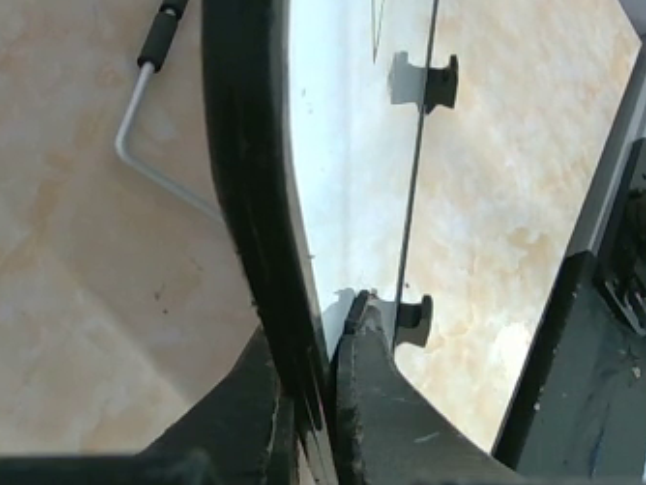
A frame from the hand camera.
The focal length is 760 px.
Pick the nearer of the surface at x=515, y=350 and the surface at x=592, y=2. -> surface at x=515, y=350
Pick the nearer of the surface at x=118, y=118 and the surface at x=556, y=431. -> surface at x=118, y=118
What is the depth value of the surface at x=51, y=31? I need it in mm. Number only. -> 285
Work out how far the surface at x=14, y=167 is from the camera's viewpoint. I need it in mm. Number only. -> 262
